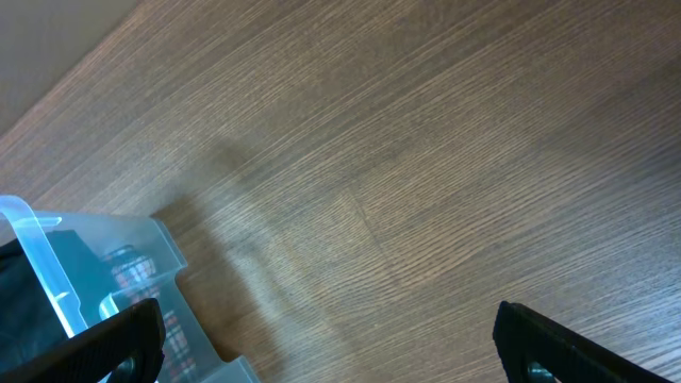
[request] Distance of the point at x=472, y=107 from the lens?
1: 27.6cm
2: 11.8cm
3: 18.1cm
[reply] 1
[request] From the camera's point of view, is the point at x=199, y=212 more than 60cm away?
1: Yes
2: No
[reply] 2
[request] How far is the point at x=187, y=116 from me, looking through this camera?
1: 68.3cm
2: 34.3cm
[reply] 2
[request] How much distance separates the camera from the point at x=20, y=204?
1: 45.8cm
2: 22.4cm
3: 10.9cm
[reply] 2
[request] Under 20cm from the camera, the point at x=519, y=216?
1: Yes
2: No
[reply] 2
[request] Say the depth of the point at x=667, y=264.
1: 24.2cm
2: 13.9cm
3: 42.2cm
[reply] 1
